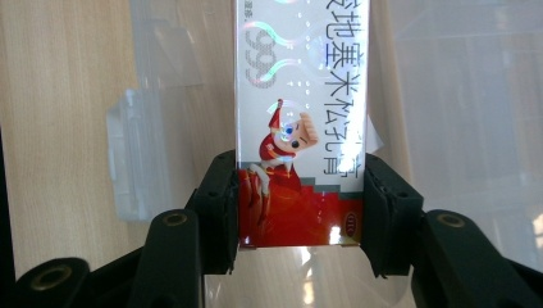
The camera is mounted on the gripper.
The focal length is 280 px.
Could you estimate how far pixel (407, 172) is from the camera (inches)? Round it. 10 in or so.
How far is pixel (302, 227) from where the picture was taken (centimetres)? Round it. Approximately 9 cm.
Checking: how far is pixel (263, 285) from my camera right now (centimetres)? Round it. 24 cm, roughly.
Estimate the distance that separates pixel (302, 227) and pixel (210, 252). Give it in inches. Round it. Somewhere around 1 in.
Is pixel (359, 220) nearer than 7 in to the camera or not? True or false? true
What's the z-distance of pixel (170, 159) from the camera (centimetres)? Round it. Maybe 23 cm.
